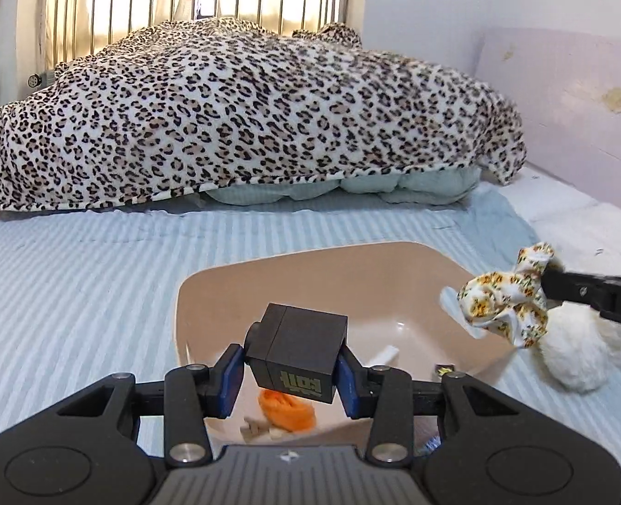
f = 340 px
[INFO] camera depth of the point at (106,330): 359mm
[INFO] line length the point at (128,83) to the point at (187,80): 146mm
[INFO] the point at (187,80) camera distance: 583mm
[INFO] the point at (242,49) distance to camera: 637mm
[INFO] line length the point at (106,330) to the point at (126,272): 132mm
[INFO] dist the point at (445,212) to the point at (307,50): 491mm
